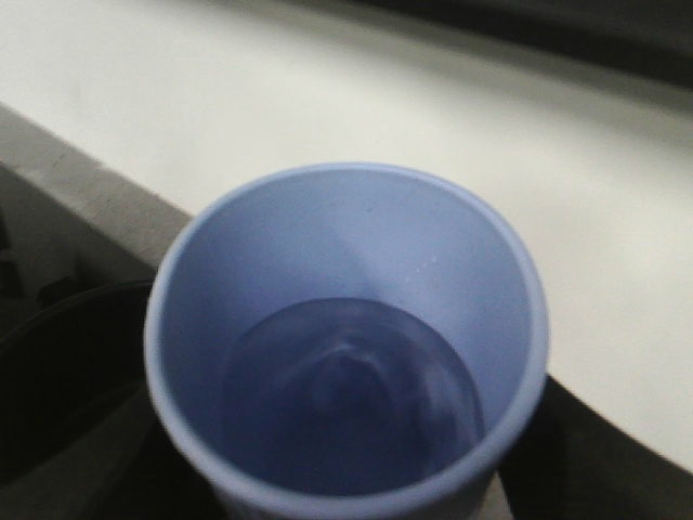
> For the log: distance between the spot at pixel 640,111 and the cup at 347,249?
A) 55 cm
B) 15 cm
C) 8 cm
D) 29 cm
D
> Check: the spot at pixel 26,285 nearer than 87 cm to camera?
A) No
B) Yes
B
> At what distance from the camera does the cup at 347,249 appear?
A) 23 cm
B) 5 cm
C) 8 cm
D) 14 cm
D
